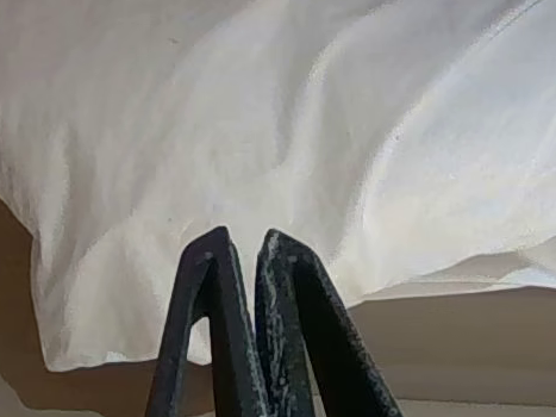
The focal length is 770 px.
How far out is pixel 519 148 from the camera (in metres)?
0.699

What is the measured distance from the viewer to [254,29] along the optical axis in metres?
0.712

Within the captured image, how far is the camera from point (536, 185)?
0.715 m

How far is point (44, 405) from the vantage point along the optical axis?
1.046m

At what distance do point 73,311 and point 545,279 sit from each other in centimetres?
50.9

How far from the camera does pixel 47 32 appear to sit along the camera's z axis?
75.0 centimetres

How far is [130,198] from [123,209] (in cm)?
1.3

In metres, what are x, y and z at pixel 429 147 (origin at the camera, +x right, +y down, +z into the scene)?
(0.129, -0.051, 0.694)

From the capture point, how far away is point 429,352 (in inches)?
41.13

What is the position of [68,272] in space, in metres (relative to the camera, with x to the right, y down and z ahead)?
(-0.220, 0.067, 0.785)

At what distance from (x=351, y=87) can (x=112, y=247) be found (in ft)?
0.895

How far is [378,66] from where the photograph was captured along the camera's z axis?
69.8 cm

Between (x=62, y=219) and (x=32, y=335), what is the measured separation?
0.452 metres

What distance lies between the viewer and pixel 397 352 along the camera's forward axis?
3.415 ft

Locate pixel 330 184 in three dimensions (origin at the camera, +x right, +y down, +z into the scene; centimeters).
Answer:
(4.5, -2.0, 71.1)

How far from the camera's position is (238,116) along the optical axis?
27.90 inches

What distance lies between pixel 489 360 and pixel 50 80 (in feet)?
2.245

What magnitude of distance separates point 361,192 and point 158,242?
0.198 meters
